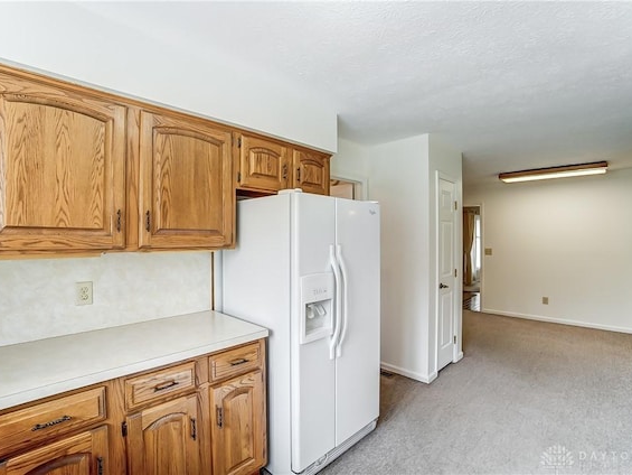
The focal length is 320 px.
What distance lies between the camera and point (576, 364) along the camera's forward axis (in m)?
3.60

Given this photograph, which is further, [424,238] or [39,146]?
[424,238]

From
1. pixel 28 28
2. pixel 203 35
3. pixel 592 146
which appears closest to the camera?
pixel 28 28

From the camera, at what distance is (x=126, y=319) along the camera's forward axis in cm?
184

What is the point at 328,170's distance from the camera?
256 cm

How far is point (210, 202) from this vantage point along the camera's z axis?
1.84m

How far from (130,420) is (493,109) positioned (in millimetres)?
2995

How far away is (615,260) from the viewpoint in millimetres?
4786

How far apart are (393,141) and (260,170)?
1.77m

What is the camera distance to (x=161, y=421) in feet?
4.70

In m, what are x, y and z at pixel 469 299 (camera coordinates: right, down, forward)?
(3.28, 1.33, 7.04)

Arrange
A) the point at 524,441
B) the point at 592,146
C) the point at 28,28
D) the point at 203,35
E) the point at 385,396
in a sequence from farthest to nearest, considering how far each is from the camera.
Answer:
the point at 592,146 > the point at 385,396 > the point at 524,441 > the point at 203,35 > the point at 28,28

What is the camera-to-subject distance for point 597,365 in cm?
357

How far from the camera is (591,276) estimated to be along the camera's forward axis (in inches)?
196

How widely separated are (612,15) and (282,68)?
5.04ft

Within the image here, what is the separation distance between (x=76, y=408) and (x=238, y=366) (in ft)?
2.33

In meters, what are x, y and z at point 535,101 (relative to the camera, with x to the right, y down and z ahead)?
(1.56, -0.97, 2.35)

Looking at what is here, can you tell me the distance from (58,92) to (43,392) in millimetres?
1197

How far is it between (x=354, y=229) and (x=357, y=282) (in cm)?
35

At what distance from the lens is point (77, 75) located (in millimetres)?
1345

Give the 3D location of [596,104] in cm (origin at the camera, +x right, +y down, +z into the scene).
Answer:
(204, -97, 242)

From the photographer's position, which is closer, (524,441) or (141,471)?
(141,471)

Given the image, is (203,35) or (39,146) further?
(203,35)
